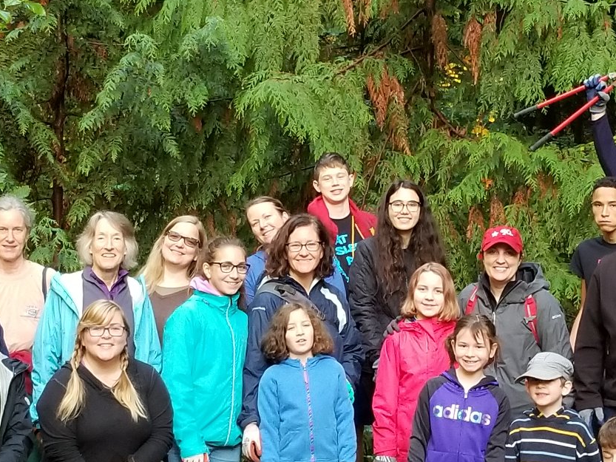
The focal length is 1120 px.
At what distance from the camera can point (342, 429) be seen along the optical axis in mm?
5176

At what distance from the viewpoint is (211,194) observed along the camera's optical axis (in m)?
7.79

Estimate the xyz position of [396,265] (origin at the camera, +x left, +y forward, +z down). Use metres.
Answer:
(-0.45, 5.70, 0.18)

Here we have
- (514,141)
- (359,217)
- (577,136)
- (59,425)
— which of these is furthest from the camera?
(577,136)

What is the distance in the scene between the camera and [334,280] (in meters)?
5.65

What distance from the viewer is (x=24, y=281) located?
17.7 feet

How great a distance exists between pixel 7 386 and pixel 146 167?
3265 mm

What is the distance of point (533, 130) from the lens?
8565 millimetres

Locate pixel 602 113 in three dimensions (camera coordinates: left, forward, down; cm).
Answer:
(-165, 617, -66)

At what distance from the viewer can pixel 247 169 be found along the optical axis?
755 centimetres

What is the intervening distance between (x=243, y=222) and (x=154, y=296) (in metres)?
2.58

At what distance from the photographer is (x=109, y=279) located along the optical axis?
523 cm

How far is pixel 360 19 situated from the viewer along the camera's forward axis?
7.62 m

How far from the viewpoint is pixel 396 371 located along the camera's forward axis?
5265mm

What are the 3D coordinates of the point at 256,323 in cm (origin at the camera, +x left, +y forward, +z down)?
(24, 538, 44)

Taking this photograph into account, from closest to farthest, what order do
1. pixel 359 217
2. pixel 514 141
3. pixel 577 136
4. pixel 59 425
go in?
1. pixel 59 425
2. pixel 359 217
3. pixel 514 141
4. pixel 577 136

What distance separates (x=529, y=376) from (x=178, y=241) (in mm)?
1782

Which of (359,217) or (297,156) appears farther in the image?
(297,156)

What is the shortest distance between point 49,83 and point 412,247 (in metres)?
3.22

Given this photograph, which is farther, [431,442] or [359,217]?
[359,217]

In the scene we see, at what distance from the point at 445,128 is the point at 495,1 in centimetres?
93

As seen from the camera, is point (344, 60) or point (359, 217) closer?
point (359, 217)

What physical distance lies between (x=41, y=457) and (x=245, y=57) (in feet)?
11.6
